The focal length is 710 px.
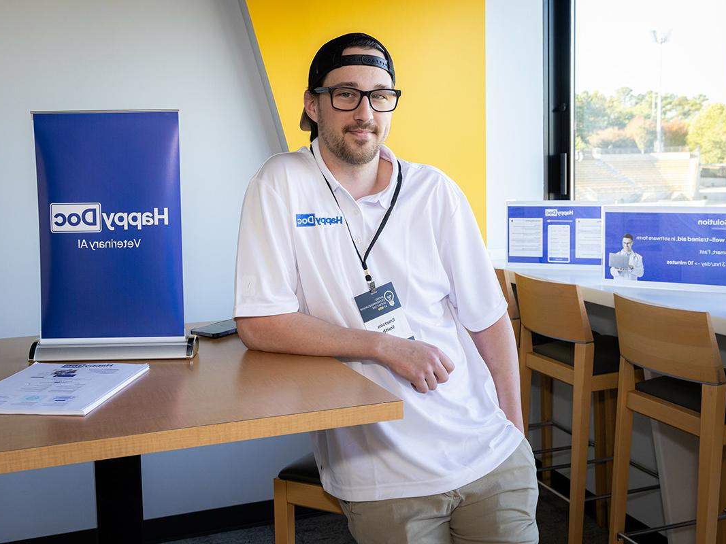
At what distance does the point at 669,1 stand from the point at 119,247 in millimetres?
2833

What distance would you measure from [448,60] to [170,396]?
2.71 meters

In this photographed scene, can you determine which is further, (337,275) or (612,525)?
(612,525)

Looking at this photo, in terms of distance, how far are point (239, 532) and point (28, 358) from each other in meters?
1.87

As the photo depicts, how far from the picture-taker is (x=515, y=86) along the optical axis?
383cm

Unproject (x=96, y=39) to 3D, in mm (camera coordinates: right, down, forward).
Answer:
(-1110, -970, 2967)

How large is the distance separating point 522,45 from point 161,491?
2.89 m

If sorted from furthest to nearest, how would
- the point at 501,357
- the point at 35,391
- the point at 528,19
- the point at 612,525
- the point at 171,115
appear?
the point at 528,19, the point at 612,525, the point at 501,357, the point at 171,115, the point at 35,391

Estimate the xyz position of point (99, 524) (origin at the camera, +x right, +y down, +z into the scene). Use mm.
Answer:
(-529, 507, 1425)

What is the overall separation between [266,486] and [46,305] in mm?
2007

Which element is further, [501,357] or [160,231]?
[501,357]

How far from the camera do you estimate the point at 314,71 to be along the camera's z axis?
1806 mm

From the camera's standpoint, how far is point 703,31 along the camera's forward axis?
3.05 metres

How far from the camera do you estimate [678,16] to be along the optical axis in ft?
10.5

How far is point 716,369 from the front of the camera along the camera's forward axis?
1981 mm

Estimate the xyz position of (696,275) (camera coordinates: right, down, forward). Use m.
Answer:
(1.23, 0.01, 2.61)

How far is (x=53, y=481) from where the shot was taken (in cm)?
298

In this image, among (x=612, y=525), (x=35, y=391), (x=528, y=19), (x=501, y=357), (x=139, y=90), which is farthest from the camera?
(x=528, y=19)

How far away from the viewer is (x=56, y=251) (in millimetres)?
1492

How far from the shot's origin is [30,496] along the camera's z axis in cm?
296

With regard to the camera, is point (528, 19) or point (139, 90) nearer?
point (139, 90)

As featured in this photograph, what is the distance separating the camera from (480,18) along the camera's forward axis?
11.7ft

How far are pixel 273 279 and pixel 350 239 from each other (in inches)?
8.0
